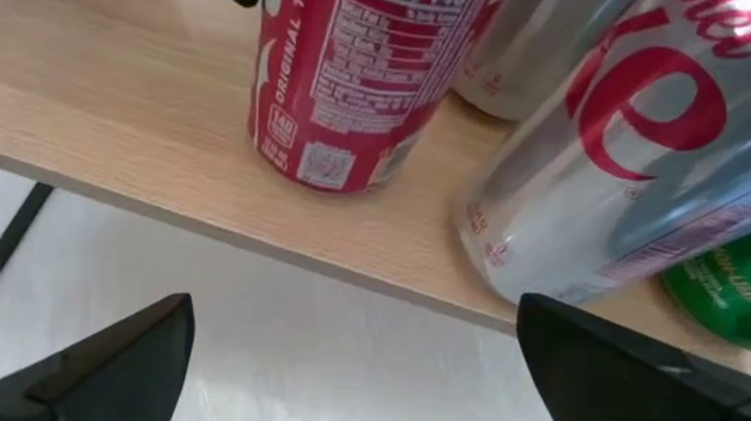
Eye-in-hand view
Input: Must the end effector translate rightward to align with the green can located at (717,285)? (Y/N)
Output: Y
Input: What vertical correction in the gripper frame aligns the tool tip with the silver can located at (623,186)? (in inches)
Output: 1.1 inches up
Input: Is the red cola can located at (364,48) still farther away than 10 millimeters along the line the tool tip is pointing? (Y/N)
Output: Y
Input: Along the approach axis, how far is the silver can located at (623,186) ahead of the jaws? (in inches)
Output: 0.7 inches
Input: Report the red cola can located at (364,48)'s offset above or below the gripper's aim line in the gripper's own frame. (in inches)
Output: 2.4 inches up
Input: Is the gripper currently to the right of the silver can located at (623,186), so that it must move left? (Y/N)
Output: N
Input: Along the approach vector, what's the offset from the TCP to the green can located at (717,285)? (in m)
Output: 0.059 meters
